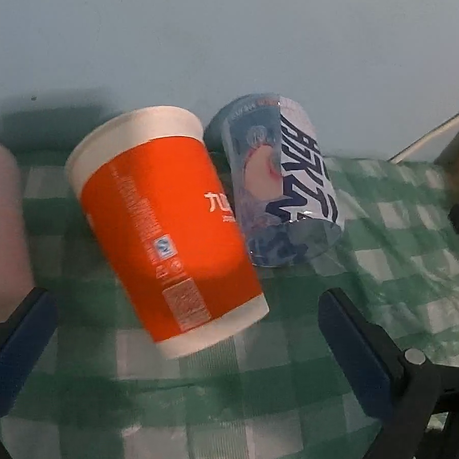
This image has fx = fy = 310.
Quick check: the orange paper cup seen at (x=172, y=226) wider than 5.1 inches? no
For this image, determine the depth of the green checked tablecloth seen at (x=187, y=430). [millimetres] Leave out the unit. 139
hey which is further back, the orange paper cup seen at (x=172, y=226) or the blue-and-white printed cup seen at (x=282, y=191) blue-and-white printed cup
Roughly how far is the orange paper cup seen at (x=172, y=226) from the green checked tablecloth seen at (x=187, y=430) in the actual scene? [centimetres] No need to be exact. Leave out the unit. 12
